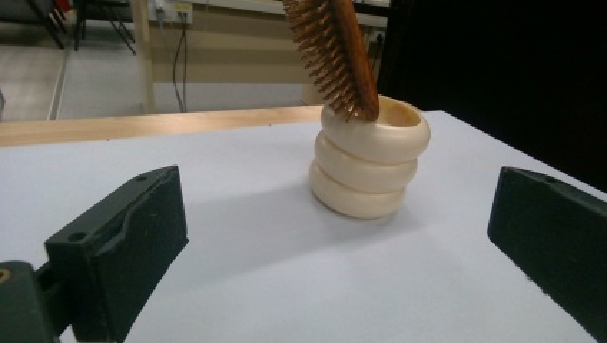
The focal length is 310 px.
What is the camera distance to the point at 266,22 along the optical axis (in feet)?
4.853

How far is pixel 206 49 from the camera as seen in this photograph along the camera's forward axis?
142.0 centimetres

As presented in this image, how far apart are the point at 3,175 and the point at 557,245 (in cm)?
38.5

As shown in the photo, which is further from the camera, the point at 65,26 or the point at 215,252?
the point at 65,26

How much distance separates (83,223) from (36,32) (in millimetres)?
3832

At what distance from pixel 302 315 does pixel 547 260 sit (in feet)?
0.556

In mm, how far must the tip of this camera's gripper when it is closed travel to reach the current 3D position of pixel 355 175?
168

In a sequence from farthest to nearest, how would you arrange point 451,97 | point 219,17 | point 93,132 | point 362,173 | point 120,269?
point 219,17
point 451,97
point 93,132
point 362,173
point 120,269

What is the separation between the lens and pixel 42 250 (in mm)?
220

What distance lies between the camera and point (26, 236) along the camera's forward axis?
0.227 meters

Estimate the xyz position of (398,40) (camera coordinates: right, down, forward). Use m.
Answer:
(0.420, -0.580, 1.367)

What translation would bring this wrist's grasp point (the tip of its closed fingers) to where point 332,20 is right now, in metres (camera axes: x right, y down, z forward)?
(0.010, -0.107, 0.091)

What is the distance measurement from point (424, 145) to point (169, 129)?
32.7 centimetres

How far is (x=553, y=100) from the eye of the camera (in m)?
0.954

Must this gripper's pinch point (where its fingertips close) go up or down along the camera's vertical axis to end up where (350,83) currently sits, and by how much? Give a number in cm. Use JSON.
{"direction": "up", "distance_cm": 7.4}

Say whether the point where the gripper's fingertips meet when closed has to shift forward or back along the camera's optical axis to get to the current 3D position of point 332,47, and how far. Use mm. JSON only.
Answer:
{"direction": "forward", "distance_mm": 102}

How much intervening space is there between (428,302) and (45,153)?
381 millimetres

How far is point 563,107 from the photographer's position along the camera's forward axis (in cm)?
94.0

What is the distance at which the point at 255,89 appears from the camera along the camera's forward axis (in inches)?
89.12

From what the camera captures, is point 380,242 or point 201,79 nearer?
point 380,242

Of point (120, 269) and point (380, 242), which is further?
point (380, 242)

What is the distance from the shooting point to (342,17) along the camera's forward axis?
20.0 cm

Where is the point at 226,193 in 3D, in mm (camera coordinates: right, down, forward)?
(-76, 22, 307)

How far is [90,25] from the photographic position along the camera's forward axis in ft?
10.645

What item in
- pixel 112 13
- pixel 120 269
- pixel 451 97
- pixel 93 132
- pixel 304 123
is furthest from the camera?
pixel 112 13

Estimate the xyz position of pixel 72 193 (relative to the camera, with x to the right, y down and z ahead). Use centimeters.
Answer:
(-20.3, 1.9, 27.0)
